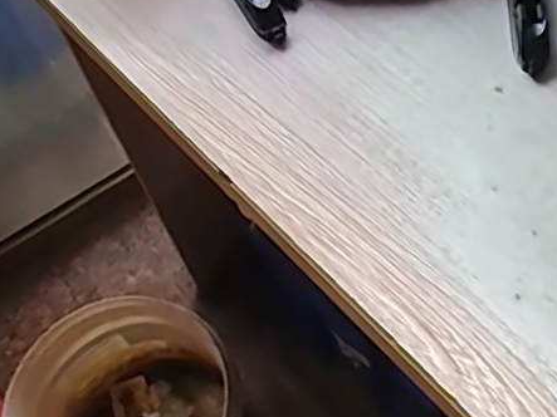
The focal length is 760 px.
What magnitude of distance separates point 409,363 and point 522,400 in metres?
0.05

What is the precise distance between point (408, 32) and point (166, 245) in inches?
34.02

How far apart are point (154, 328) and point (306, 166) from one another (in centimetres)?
68.0

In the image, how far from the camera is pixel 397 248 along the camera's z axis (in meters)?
0.38

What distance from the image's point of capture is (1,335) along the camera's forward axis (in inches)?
47.21

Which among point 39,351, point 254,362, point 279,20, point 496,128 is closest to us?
point 496,128

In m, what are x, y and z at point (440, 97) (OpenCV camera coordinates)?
(0.092, -0.063, 0.423)

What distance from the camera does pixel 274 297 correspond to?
116.0 centimetres

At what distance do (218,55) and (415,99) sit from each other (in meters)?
0.12

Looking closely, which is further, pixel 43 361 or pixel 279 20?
pixel 43 361

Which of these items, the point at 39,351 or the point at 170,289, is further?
the point at 170,289

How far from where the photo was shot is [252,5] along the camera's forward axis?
17.97 inches

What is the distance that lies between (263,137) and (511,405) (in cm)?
19.0

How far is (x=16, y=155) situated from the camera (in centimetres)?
136.0

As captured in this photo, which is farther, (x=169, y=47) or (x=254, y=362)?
(x=254, y=362)

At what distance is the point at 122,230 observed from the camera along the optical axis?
128.6 cm

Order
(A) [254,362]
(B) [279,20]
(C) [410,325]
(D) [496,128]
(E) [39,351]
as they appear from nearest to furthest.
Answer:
1. (C) [410,325]
2. (D) [496,128]
3. (B) [279,20]
4. (E) [39,351]
5. (A) [254,362]

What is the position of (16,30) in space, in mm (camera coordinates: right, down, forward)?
(-406, -278, 1207)

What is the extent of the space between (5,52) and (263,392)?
2.226ft

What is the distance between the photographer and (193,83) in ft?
1.48

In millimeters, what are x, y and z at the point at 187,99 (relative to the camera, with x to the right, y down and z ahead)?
(-52, -63, 445)

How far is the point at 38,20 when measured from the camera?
119.8 centimetres

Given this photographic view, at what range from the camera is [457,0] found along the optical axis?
454 millimetres
